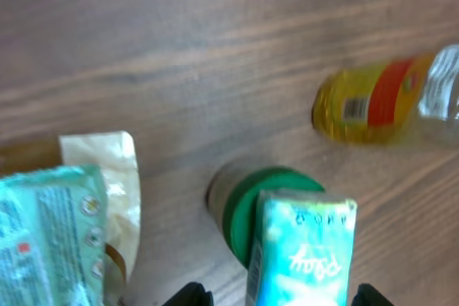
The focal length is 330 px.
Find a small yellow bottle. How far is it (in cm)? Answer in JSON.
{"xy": [442, 96], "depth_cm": 15.8}
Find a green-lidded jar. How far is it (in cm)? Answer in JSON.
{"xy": [262, 177], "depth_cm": 18.3}
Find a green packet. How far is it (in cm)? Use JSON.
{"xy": [34, 213], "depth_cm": 19.1}
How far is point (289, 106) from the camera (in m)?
0.268
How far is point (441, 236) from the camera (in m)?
0.347
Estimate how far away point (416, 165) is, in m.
0.320
